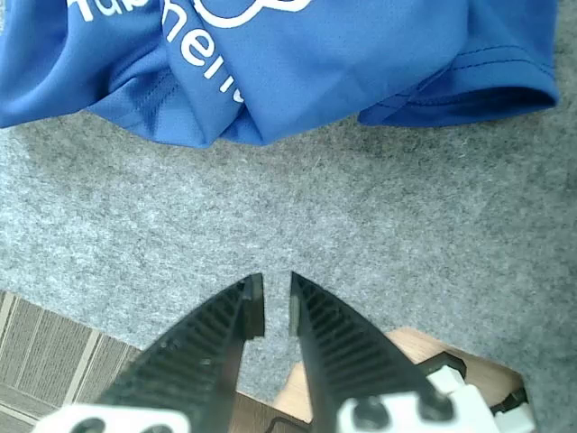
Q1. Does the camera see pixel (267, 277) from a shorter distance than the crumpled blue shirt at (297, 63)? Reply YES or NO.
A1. NO

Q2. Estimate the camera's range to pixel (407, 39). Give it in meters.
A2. 0.143 m

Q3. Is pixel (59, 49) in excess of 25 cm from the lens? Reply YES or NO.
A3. NO

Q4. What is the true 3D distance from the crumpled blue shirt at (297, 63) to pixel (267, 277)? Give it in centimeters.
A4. 11.8 cm

